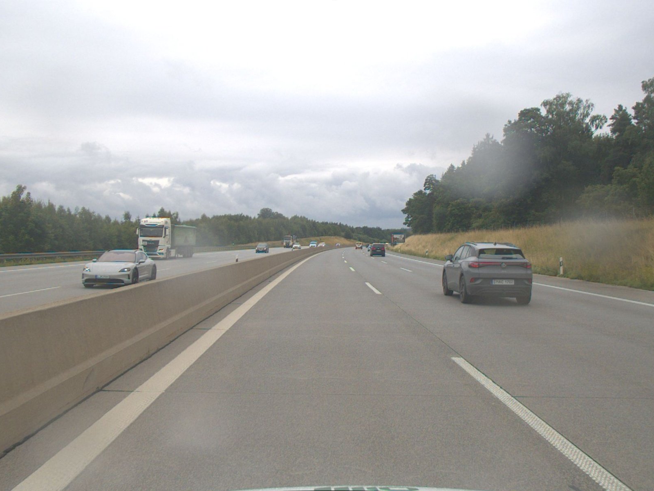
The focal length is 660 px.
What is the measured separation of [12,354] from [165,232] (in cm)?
5983

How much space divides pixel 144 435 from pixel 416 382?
3.28 m

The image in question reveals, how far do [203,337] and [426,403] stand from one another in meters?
5.10

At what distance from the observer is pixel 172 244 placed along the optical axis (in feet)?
212

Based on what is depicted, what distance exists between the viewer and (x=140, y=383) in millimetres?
7108

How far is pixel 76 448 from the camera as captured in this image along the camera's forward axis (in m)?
4.85

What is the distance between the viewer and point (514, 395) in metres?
6.79

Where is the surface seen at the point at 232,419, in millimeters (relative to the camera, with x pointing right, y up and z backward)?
(-823, -1441, -5773)

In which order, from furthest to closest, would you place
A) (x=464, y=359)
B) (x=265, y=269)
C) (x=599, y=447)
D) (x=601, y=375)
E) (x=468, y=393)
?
1. (x=265, y=269)
2. (x=464, y=359)
3. (x=601, y=375)
4. (x=468, y=393)
5. (x=599, y=447)

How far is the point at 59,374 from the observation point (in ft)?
19.5

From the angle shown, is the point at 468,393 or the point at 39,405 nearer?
the point at 39,405

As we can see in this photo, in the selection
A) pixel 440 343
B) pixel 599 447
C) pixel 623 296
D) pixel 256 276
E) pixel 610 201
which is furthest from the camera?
pixel 610 201

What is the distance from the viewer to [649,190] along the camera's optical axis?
5409 centimetres

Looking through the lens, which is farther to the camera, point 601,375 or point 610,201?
point 610,201

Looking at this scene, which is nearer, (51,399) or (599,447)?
(599,447)

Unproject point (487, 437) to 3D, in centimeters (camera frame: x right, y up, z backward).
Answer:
(128, -146, -528)

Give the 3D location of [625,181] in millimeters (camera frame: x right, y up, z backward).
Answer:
(30348, 6155, -66793)

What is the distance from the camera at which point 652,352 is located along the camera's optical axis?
384 inches

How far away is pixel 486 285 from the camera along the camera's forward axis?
15899 millimetres

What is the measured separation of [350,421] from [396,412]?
0.55 m

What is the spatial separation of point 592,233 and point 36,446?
158 feet

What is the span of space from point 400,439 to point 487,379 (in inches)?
108

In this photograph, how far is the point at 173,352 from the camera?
9.17 metres
